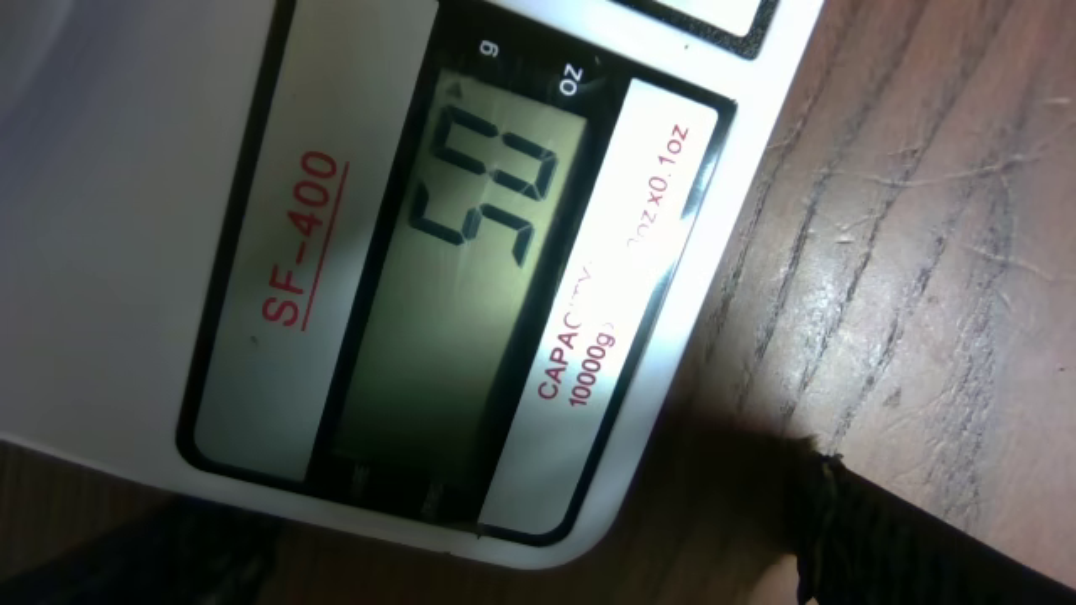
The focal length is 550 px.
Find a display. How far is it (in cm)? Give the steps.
Position in the image: (498, 143)
Opposite edges: (404, 466), (513, 95)
Apparent span = √((513 - 404)² + (466 - 95)²) = 387 px
True span ≈ 5.3 cm
Distance = focal length × true span / apparent span = 550 × 5.3 / 387 = 7.5 cm
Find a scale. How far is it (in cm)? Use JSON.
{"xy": [372, 207], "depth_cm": 7.0}
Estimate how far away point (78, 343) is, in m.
0.07
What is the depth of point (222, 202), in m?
0.07
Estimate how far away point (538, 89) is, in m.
0.07
